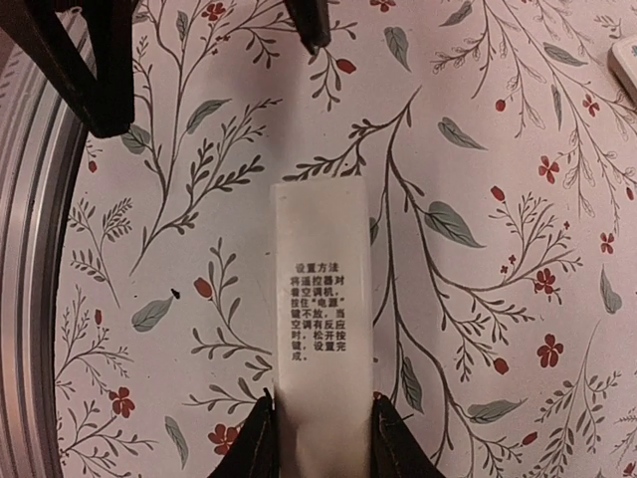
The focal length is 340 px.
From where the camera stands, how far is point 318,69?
0.533 feet

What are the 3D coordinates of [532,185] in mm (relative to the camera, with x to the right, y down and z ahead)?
(107, -26, 147)

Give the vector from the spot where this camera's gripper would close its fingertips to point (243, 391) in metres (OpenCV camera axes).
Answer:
(-0.038, 0.021, 0.053)

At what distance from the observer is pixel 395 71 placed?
0.523 ft

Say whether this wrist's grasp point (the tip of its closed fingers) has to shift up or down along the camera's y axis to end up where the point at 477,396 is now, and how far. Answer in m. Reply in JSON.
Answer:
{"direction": "down", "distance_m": 0.024}

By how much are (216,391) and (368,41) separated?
19.7 centimetres

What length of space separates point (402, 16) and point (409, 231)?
125 millimetres

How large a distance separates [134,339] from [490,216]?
0.19 metres

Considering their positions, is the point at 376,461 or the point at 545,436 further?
the point at 545,436

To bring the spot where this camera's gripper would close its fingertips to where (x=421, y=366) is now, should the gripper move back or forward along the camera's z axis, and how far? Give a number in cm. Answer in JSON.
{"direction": "forward", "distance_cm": 4.8}

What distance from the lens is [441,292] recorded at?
0.14 metres

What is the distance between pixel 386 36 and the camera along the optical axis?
16.2 cm

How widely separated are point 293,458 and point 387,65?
0.18 m

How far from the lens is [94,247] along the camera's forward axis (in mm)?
162

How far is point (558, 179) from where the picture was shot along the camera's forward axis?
0.15 m

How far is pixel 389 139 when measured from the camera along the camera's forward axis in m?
0.15

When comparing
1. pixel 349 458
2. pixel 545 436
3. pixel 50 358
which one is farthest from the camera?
pixel 50 358

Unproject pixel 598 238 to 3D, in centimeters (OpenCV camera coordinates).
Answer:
(15.0, 0.1, 14.0)

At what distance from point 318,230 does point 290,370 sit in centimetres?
4.0

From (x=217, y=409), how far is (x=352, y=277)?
0.363 feet

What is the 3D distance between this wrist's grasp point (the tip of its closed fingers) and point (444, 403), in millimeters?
77

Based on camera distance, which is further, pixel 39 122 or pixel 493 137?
pixel 39 122

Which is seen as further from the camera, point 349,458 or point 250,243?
point 250,243

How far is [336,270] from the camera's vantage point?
0.296ft

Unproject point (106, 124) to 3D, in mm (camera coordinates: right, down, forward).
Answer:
(-63, -33, 83)

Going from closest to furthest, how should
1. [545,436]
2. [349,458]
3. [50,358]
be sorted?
[349,458], [545,436], [50,358]

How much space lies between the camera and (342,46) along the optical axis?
0.536 feet
